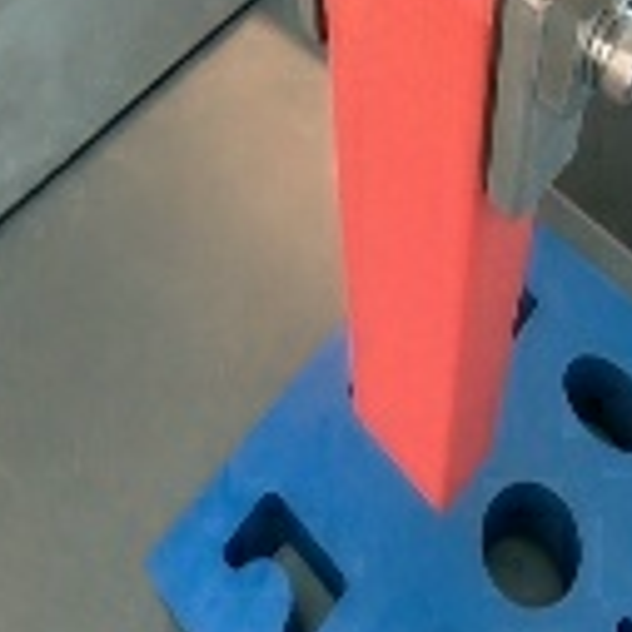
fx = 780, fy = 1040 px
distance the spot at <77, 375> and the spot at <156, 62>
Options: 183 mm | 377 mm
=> 183 mm
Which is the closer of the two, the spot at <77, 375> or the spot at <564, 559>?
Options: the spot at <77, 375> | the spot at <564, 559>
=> the spot at <564, 559>
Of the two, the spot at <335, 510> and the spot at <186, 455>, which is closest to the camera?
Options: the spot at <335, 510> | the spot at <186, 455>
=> the spot at <335, 510>
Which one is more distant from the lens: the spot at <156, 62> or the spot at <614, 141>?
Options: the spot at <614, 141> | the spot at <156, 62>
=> the spot at <156, 62>
